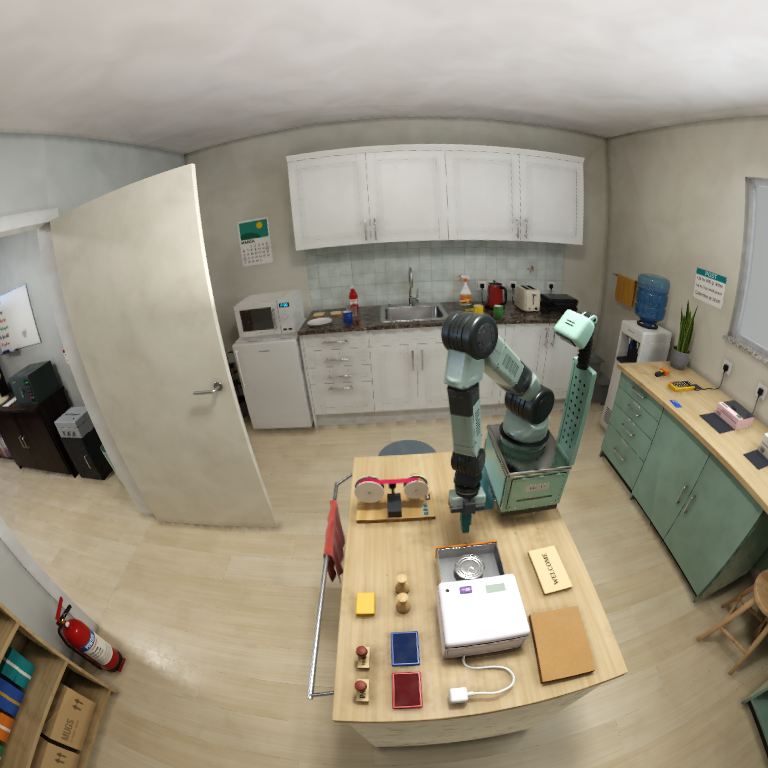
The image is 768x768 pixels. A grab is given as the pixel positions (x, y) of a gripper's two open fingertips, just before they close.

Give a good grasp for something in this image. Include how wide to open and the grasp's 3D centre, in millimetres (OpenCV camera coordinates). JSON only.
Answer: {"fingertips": [[452, 711], [470, 687]], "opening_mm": 73, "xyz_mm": [172, 702, 558]}

